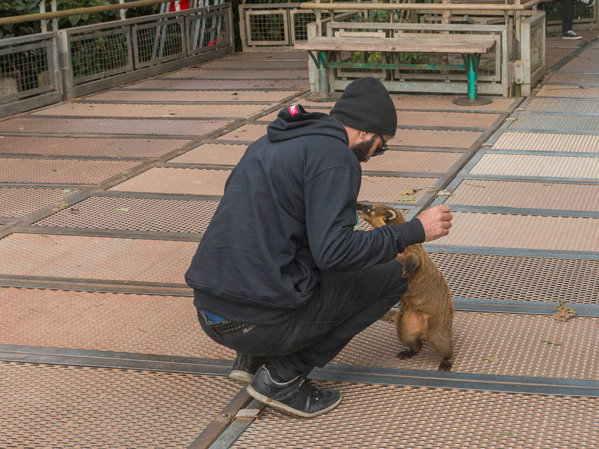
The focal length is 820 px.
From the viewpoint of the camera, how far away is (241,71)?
42.8 ft

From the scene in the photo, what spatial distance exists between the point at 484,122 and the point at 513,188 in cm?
254

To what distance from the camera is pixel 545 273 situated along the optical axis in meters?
4.78

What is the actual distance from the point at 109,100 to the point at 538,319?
7.95 metres

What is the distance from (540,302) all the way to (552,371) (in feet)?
2.58

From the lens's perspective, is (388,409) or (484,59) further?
(484,59)

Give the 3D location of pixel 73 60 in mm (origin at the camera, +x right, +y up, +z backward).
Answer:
(-3041, 2202, -10975)

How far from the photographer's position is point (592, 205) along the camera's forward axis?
19.6 feet

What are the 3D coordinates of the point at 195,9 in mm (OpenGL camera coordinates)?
(-1730, 3581, -13589)

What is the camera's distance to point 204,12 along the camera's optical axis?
13995 millimetres

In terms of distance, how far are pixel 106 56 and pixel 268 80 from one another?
2361 millimetres

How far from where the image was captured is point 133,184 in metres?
6.89

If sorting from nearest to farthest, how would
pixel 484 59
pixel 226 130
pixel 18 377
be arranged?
pixel 18 377
pixel 226 130
pixel 484 59

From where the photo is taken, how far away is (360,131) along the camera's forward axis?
3.24 m

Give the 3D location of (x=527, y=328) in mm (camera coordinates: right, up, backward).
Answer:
(1149, -523, -4115)

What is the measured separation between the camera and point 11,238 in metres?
5.64

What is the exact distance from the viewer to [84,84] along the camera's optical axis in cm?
1117

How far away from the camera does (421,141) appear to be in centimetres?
815

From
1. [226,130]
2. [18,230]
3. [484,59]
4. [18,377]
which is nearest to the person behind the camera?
[18,377]

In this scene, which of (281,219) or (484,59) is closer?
(281,219)

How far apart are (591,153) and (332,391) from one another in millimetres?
4920

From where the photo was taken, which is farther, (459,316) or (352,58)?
(352,58)

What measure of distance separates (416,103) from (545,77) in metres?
2.41
